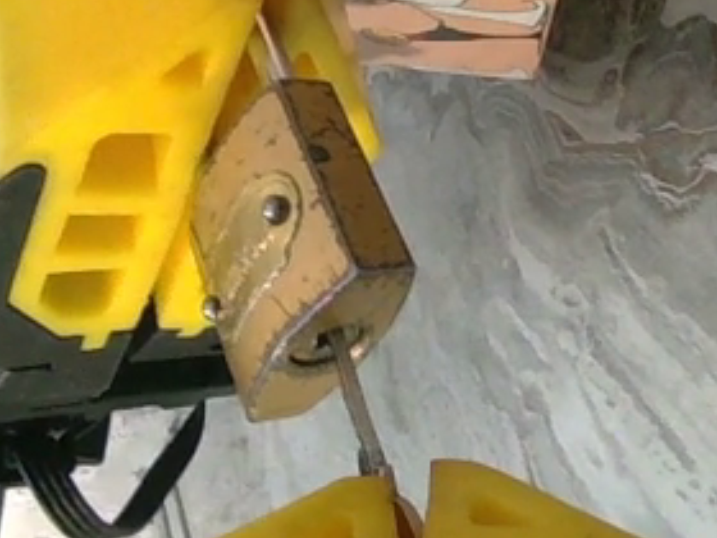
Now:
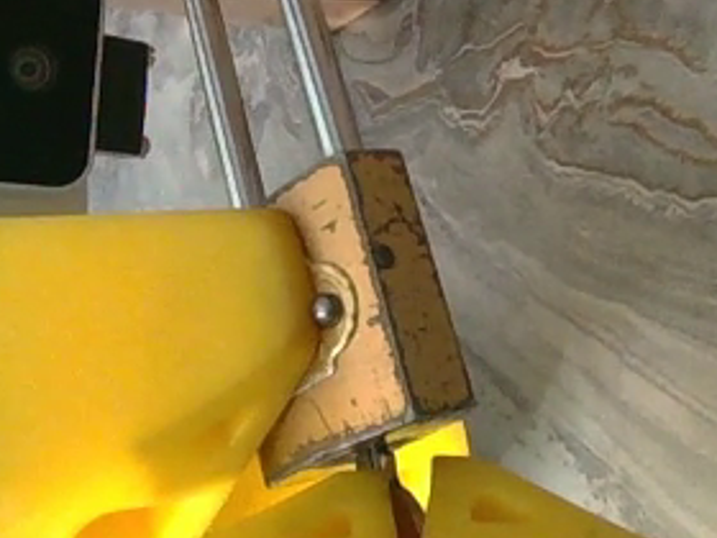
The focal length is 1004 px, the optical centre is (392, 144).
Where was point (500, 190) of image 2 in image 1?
[690, 269]
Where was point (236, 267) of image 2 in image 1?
moved
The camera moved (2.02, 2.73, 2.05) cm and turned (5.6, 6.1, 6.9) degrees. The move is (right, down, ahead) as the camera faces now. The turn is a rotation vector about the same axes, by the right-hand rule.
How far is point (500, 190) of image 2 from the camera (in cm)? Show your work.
Match in image 1: (690, 269)
Lens distortion: small
Corrected for the turn = (690, 269) rotated by (-5.6, -6.1, -6.9) degrees = (599, 335)
Parallax in y = 335 - 190 = 145 px
Pixels from centre = 335 - 144 = 191 px
Depth = (focal length * move down - pixels from centre * move ahead) / parallax = (1004 * 2.73 - 191 * 2.05) / 145 = (2740.92 - 391.55) / 145 = 2349.37 / 145 = 16.2 cm
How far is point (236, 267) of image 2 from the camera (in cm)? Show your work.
Match in image 1: it moved, so can't triangulate
Depth ≈ 9.4 cm
